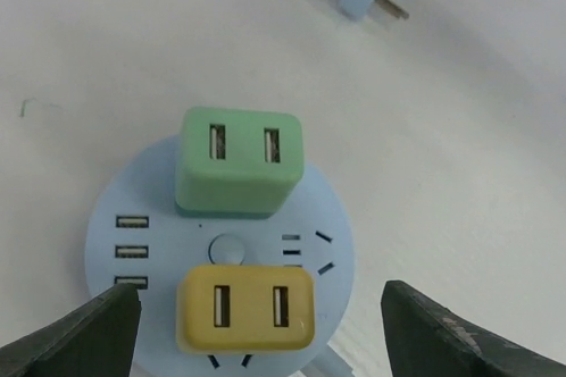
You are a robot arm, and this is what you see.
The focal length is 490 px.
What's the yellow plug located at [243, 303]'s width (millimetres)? 25 mm
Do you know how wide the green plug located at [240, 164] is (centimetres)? 4.1 cm
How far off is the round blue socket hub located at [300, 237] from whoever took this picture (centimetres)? 20.4 cm
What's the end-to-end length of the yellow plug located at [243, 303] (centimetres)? 4.1 cm
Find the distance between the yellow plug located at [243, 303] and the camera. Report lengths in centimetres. 14.6 cm
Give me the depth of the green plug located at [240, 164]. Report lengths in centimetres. 15.7 cm
